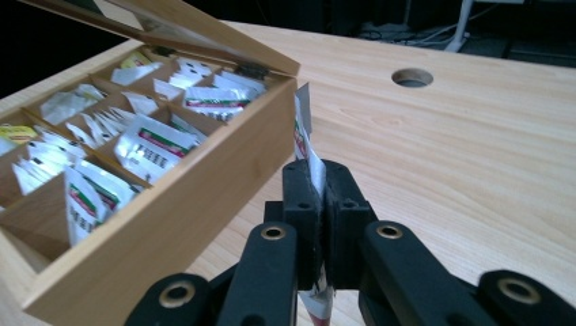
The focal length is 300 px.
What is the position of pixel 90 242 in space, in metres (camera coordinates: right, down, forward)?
(-0.105, 0.042, 0.156)

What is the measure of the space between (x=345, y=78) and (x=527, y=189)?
234 millimetres

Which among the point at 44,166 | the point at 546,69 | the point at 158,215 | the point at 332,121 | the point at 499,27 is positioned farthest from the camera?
the point at 499,27

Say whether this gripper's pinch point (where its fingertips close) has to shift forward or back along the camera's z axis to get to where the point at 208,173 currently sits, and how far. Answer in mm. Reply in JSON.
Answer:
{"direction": "forward", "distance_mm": 93}

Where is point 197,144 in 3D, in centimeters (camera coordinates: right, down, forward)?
(-6.2, -1.3, 20.4)

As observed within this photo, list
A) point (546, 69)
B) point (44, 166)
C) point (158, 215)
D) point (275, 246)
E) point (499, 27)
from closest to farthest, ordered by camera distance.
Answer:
1. point (275, 246)
2. point (158, 215)
3. point (44, 166)
4. point (546, 69)
5. point (499, 27)

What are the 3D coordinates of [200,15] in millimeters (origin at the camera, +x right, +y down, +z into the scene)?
(-48, -80, 160)

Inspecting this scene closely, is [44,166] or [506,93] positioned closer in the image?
[44,166]

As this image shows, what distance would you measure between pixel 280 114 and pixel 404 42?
1.930m

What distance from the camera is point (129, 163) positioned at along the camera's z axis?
220 millimetres

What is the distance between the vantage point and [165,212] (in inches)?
7.26

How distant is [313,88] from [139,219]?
271mm

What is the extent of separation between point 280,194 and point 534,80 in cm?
32.2

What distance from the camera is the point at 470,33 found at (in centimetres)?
183.5

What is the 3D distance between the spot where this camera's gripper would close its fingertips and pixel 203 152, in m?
0.109

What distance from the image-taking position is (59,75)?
51.2 centimetres

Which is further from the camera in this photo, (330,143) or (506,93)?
(506,93)

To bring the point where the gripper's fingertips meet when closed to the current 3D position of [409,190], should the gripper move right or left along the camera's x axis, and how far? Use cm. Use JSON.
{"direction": "right", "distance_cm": 9.3}

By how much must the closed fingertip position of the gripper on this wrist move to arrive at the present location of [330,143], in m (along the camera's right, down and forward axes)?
(0.035, -0.026, 0.188)

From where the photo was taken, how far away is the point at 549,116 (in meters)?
0.291

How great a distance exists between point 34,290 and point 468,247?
25.6 cm

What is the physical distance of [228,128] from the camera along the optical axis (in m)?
0.215

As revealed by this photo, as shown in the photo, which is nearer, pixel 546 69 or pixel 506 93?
pixel 506 93

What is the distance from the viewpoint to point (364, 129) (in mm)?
309

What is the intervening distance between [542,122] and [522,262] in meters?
0.167

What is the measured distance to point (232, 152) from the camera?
0.220m

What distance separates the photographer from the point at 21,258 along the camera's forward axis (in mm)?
155
